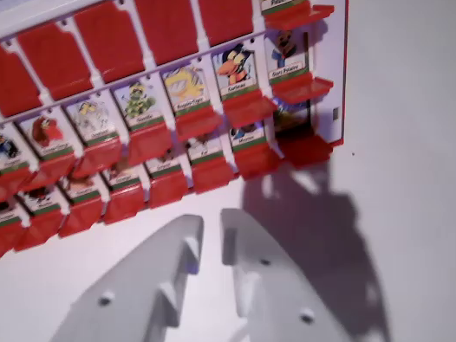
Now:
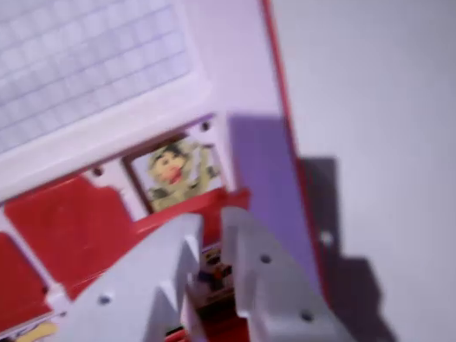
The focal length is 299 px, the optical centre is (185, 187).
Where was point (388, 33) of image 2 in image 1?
out of view
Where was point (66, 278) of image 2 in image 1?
[207, 31]
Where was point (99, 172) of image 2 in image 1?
out of view
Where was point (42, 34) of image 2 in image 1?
out of view
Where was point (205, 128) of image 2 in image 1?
out of view
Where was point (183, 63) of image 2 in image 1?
out of view
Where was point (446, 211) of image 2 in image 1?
[433, 57]
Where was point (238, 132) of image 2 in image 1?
out of view
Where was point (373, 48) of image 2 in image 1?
out of view
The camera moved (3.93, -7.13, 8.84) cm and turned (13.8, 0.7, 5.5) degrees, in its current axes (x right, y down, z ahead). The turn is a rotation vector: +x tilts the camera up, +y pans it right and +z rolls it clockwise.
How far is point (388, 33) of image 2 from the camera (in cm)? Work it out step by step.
In image 1: out of view, so can't triangulate
Depth by eye ≈ 12.6 cm
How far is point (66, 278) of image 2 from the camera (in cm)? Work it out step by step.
In image 1: (207, 31)
Lens distortion: small
Without the rotation = (207, 31) rotated by (-13.8, -0.7, -5.5) degrees = (191, 113)
Disparity in y = 113 − 278 = -165 px
Pixels from centre = 113 − 187 = -74 px
Depth = (focal length × move down − pixels from centre × move ahead) ÷ disparity = (299 × (-7.13) − (-74) × 8.84) ÷ (-165) = (-2131.87 − (-654.16)) ÷ (-165) = -1477.71 ÷ (-165) = 9.0 cm
